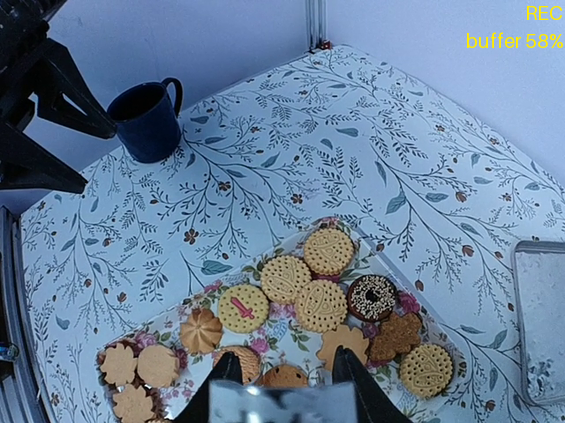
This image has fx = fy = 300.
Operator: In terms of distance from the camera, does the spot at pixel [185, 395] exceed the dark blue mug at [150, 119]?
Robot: No.
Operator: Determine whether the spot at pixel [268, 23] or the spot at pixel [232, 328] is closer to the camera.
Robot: The spot at pixel [232, 328].
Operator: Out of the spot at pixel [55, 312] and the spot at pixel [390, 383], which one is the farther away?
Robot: The spot at pixel [55, 312].
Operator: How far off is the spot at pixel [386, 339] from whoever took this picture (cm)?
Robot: 23.0cm.
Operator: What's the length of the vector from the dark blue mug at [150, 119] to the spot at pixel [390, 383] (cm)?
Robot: 38.7cm.
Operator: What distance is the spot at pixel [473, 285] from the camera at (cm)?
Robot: 26.1cm.
